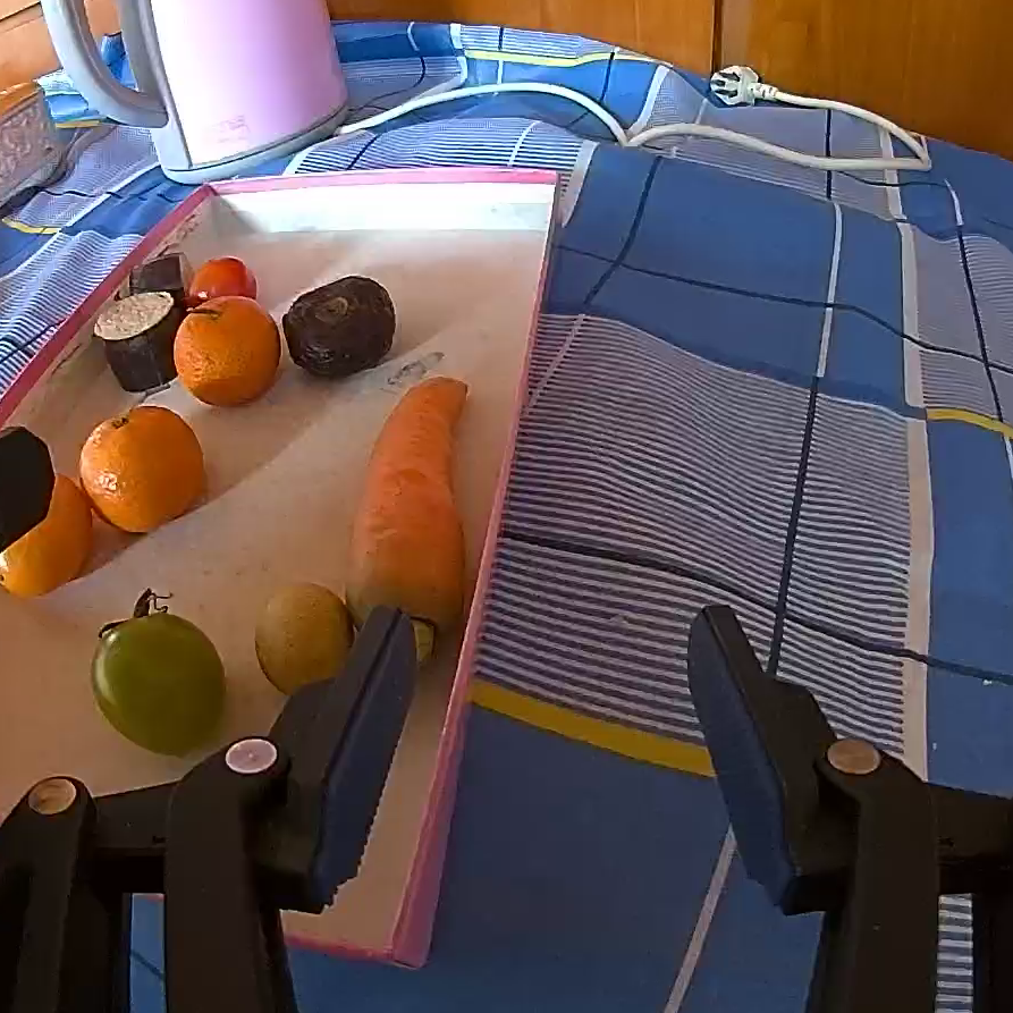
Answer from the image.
Question: To help a person at the camera spot the orange at (x=140, y=464), should I tell them it's left or right of the dark round fruit at (x=340, y=326)?
Answer: left

Question: If you cropped inward from the right edge of this photo, which would be cut off first, the dark round fruit at (x=340, y=326) or the green fruit at (x=158, y=674)?
Answer: the dark round fruit

